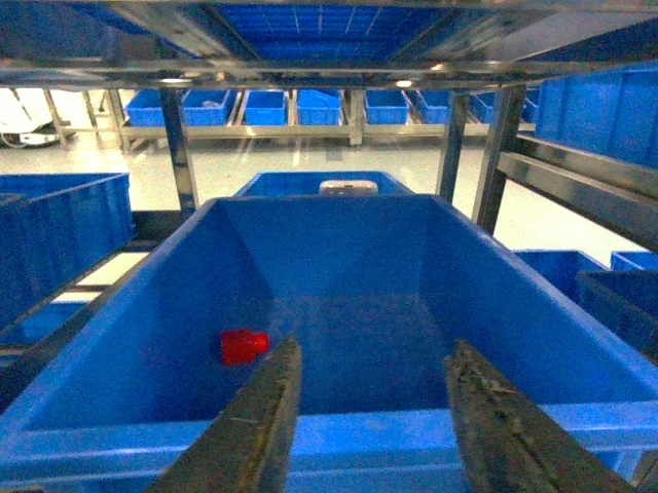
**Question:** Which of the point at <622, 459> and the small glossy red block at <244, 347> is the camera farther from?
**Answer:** the small glossy red block at <244, 347>

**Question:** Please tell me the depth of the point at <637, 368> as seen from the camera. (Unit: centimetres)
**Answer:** about 23.3 cm

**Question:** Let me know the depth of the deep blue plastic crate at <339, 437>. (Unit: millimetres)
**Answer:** about 185 mm

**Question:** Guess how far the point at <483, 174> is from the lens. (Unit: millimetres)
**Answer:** about 1006 mm

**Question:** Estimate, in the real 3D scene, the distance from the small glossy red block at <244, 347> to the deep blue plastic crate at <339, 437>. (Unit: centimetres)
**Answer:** about 35.2 cm

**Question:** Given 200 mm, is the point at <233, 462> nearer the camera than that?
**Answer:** yes

